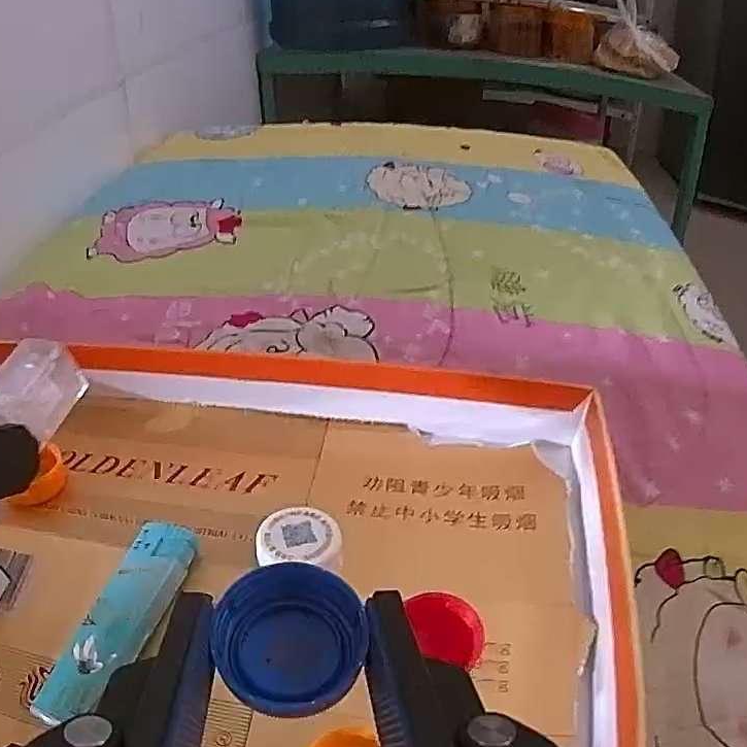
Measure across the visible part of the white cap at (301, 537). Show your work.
Real span ≈ 3.0 cm
Opposite edges: (256, 534), (342, 541)
Span in pixels = √((342 - 256)² + (541 - 534)²) = 86 px
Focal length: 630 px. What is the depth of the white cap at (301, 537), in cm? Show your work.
Depth = focal length × real span / span in pixels = 630 × 3.0 / 86 = 22.0 cm
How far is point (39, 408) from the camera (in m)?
0.177
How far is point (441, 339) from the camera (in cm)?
32.3
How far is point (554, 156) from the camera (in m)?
0.540
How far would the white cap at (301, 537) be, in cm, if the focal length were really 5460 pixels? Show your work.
Depth = focal length × real span / span in pixels = 5460 × 3.0 / 86 = 190.5 cm
